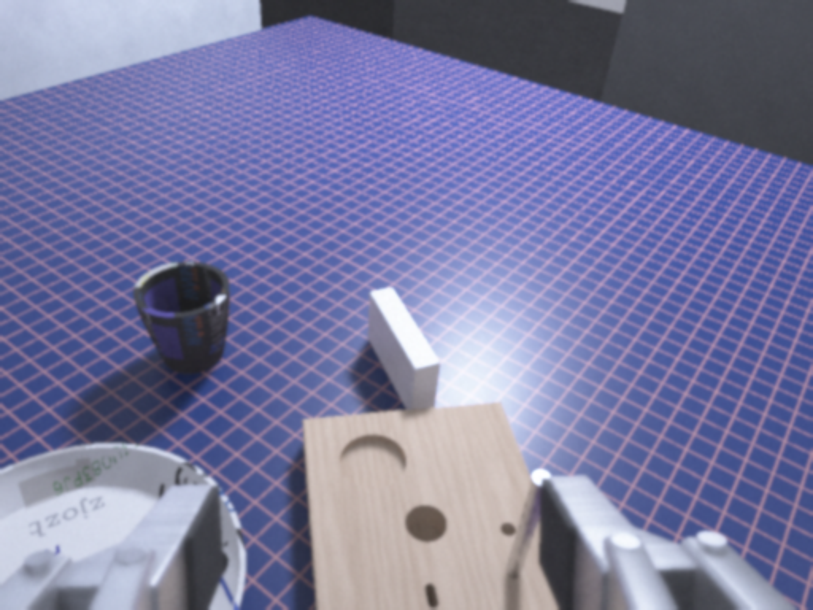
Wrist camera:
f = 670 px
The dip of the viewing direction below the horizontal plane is 38°.
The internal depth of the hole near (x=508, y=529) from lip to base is 0.4 cm.
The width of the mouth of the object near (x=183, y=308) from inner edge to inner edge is 4.1 cm.
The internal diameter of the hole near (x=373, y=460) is 3.0 cm.
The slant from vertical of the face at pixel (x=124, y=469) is 48°.
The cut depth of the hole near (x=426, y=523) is 1.3 cm.
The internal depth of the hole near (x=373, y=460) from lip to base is 0.4 cm.
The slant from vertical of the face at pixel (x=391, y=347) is 1°.
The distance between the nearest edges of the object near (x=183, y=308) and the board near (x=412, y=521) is 6.9 cm.
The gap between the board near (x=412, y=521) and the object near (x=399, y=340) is 0.9 cm.
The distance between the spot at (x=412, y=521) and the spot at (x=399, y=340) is 9.0 cm.
